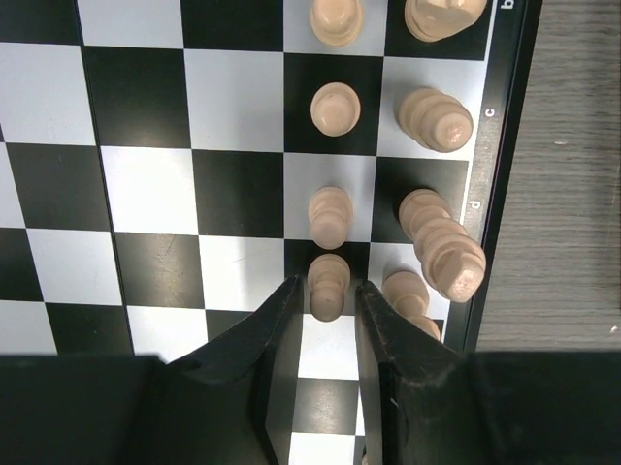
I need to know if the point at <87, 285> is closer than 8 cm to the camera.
no
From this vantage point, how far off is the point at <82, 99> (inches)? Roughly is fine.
6 in
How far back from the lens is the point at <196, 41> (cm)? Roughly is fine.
13 cm
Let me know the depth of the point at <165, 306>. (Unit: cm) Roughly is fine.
17 cm
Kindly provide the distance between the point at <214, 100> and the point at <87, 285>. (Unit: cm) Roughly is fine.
9 cm
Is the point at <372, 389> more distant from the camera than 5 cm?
yes
